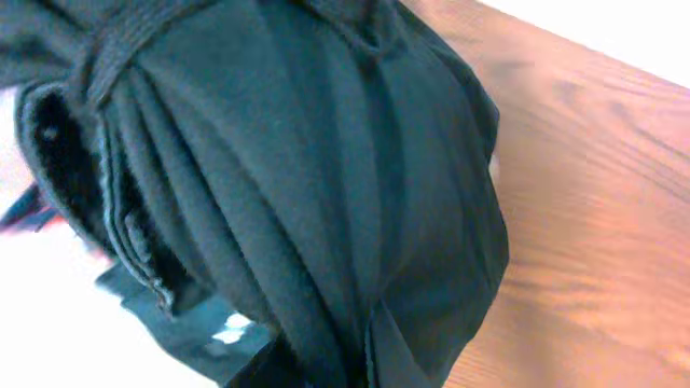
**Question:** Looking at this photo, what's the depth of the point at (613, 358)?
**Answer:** 39.2 centimetres

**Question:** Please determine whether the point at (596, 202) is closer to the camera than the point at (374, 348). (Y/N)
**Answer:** N

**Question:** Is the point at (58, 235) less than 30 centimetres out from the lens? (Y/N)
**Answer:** N

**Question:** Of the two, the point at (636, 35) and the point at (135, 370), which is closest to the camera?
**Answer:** The point at (135, 370)

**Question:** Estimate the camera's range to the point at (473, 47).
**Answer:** 44.7 centimetres

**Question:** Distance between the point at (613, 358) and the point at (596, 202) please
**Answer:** 17.9 centimetres

